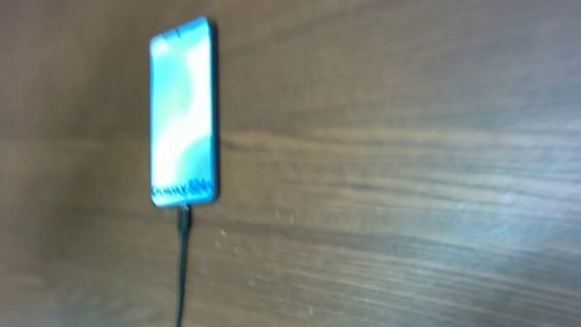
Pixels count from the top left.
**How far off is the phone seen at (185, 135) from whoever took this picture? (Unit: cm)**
37.8 cm

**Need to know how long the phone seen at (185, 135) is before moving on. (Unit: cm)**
16.1 cm

